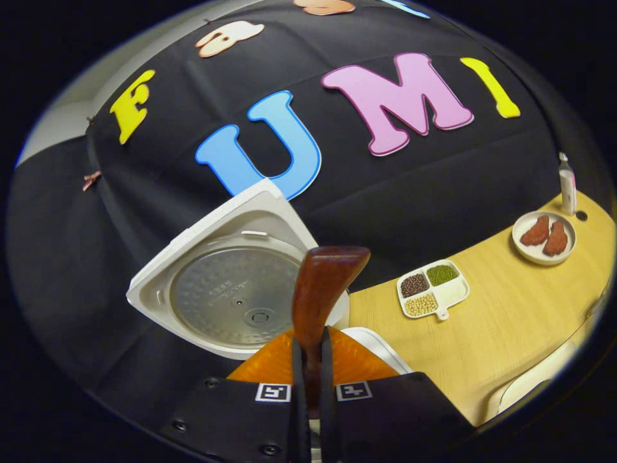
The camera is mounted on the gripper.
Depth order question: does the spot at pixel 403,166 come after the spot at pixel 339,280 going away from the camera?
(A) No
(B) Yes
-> (B) Yes
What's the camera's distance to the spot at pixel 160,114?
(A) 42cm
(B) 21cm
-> (A) 42cm
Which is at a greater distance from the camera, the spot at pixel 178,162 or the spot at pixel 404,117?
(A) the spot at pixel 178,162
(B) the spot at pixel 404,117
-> (A) the spot at pixel 178,162
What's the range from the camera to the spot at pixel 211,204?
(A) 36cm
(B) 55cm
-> (B) 55cm
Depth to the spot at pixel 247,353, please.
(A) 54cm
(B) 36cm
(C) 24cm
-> (C) 24cm
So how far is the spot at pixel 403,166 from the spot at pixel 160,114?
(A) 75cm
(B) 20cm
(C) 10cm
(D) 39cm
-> (A) 75cm
